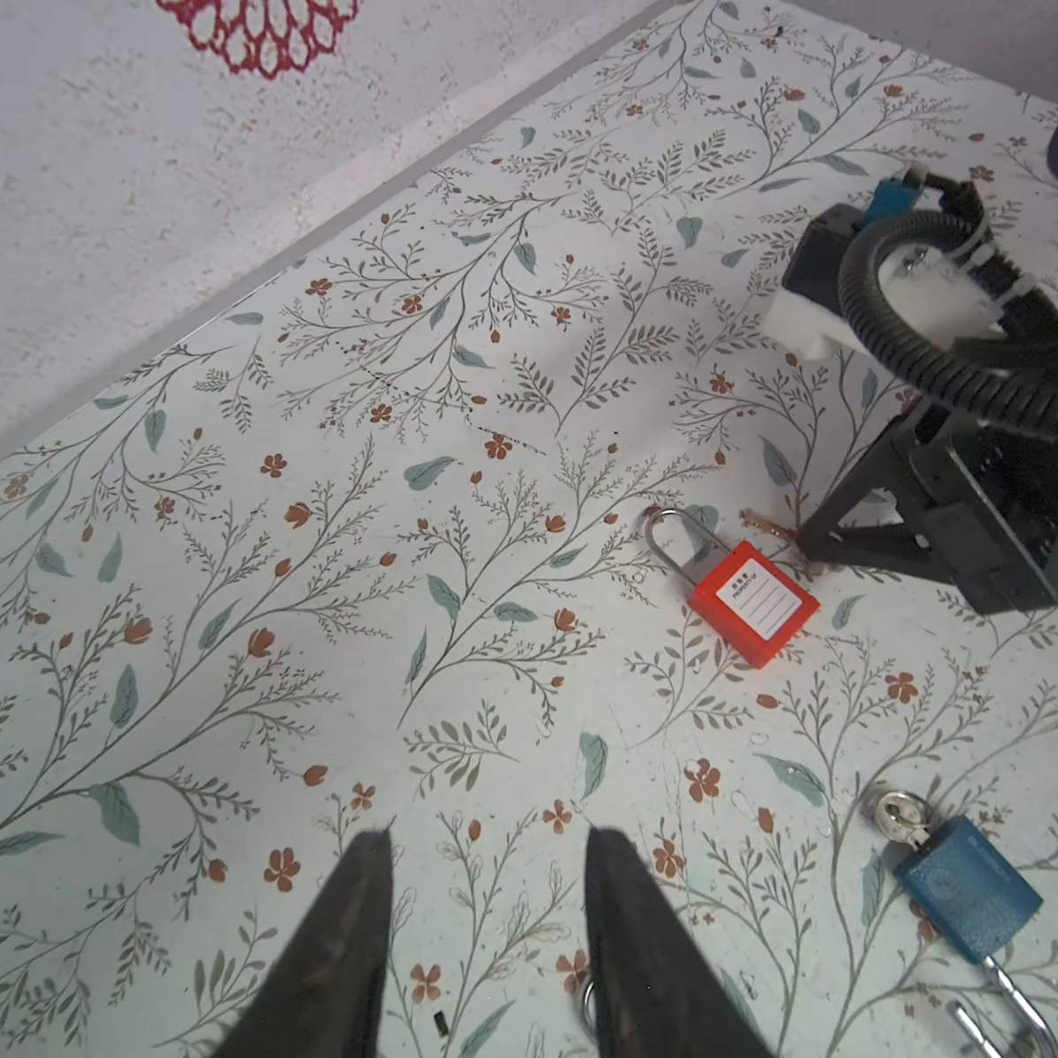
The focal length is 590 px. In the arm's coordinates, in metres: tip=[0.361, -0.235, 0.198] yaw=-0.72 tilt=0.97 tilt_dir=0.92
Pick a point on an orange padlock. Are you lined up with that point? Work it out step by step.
Orange padlock: at (757, 607)
Where the gripper would land if it went straight down: (526, 866)
Offset right in the image ≈ 0.116 m
Offset up in the image ≈ 0.100 m
Image right, in the arm's axes = (cos(yaw), sin(yaw)) = (cos(-0.72), sin(-0.72)) = (0.752, -0.659)
Image up, in the arm's axes = (-sin(yaw), cos(yaw)) = (0.659, 0.752)
Move = offset right * image right + offset up * image up = 0.116 * (0.752, -0.659) + 0.100 * (0.659, 0.752) = (0.153, -0.001) m
New position = tip + move = (0.361, -0.235) + (0.153, -0.001) = (0.514, -0.236) m
Distance to move = sqrt(0.153^2 + (-0.001)^2) = 0.153 m
Lined up (within 0.02 m)? 0.153 >= 0.02, so no
